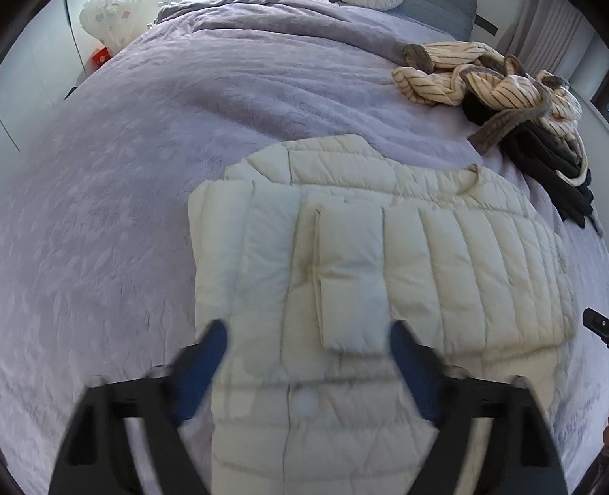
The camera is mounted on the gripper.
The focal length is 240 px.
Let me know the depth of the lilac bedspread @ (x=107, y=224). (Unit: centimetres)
21.1 cm
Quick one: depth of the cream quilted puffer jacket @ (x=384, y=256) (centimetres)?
18.6 cm
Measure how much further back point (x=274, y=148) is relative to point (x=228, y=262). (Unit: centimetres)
6.5 cm
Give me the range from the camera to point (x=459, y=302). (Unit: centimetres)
17.1 cm
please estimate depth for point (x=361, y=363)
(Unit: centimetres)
15.3 cm
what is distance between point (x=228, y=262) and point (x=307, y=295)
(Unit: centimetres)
6.3 cm
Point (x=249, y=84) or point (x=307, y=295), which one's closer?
Point (x=307, y=295)
